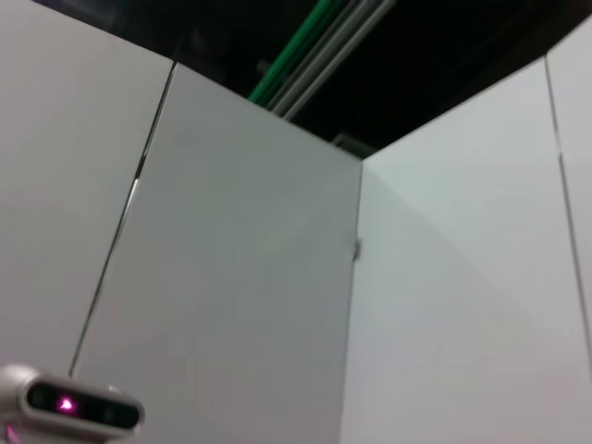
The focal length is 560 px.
is pixel [454, 156] nearer to camera compared to pixel [86, 289]
Reply YES or NO.
NO
Based on this photo, what's the distance between pixel [454, 156] and pixel [158, 289] (millimetres)?
496 millimetres
Would you say pixel [29, 252] or pixel [261, 391] is farther from the camera?
Pixel [261, 391]
how about pixel [268, 173], is it farther than 1200 millimetres from the camera
Reply YES or NO.
NO
